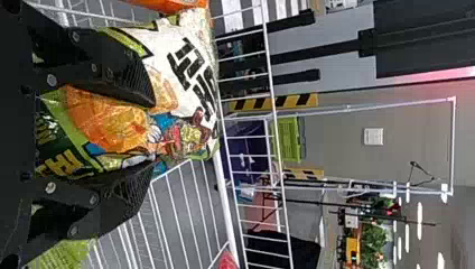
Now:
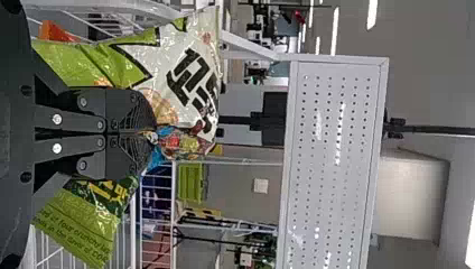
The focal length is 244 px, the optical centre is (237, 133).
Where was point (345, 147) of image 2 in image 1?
out of view
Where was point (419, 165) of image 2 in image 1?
out of view
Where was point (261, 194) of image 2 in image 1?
[375, 147]
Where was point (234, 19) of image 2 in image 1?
out of view
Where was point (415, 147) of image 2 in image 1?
out of view
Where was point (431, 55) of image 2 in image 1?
out of view
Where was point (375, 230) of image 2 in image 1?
out of view
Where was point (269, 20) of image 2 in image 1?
out of view
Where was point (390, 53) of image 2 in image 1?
out of view
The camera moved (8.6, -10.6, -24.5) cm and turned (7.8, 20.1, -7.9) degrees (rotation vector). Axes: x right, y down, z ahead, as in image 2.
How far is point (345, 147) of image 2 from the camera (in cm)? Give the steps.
In image 1: out of view, so can't triangulate
Depth by eye ≈ 49.5 cm
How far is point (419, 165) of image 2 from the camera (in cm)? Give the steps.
In image 1: out of view, so can't triangulate
Depth by eye ≈ 202.4 cm
